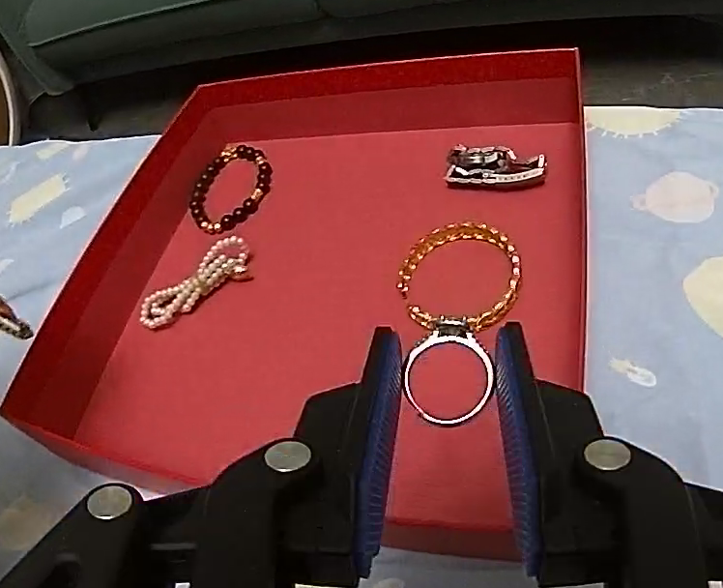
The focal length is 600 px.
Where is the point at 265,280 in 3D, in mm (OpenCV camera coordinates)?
(-49, -6, 304)

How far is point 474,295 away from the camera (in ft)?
0.85

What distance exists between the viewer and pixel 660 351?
0.21 m

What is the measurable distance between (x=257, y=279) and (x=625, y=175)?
0.639 ft

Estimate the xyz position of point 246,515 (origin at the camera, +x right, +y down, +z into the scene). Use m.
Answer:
(-0.015, 0.028, 0.070)

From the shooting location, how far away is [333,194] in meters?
0.33

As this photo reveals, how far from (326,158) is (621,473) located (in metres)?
0.30

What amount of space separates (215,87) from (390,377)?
302mm

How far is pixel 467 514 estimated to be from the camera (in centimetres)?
20.3

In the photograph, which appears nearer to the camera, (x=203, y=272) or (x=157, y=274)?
(x=203, y=272)

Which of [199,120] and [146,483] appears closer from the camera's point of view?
[146,483]

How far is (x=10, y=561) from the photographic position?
241 mm

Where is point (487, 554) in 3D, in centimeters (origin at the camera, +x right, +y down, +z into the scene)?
(3.8, 8.7, 18.0)

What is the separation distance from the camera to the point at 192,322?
0.30 m

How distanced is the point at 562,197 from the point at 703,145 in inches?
3.29

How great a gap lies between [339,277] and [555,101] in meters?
0.15

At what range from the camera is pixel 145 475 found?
20.1 cm

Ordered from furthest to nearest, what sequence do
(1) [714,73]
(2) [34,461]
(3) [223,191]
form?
1. (1) [714,73]
2. (3) [223,191]
3. (2) [34,461]

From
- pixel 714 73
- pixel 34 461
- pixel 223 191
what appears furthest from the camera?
pixel 714 73

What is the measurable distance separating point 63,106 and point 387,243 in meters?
1.48

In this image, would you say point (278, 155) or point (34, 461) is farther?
point (278, 155)

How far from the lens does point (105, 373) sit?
29.5 cm

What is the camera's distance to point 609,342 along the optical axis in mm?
224
